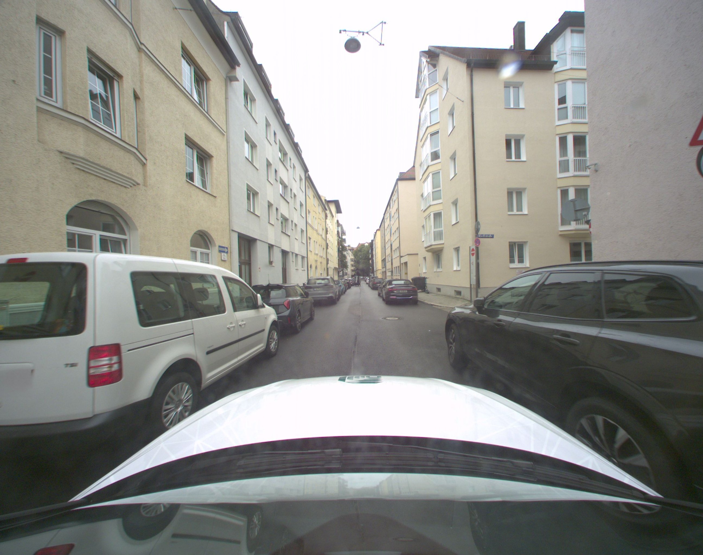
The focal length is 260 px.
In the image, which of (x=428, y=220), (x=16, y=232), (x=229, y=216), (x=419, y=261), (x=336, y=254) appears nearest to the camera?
(x=16, y=232)

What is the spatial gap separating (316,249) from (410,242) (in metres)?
12.9

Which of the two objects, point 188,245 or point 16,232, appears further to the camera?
point 188,245

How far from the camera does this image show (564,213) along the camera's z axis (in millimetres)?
7106

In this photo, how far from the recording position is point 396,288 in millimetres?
14310

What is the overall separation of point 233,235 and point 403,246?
26.6m

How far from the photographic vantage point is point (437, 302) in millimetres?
13970

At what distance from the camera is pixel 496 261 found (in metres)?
13.6

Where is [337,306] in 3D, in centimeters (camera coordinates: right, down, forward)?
(-104, 166, 1465)

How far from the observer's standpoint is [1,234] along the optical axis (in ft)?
14.3

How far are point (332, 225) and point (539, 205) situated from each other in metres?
47.7

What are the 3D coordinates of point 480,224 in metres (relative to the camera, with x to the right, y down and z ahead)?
(6.40, -2.62, 13.54)

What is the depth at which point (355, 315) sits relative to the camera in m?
10.3

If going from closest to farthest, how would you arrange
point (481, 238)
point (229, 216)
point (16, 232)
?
point (16, 232) → point (229, 216) → point (481, 238)

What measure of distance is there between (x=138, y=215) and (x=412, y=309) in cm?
1011

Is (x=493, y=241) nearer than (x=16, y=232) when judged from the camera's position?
No

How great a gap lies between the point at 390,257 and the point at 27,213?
1786 inches

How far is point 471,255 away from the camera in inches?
526

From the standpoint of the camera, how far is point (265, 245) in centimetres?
1655

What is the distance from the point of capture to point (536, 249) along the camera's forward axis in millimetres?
13749

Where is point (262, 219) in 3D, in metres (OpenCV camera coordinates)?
(-5.69, -3.39, 15.89)

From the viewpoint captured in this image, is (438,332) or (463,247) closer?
(438,332)

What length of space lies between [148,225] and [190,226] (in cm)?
193
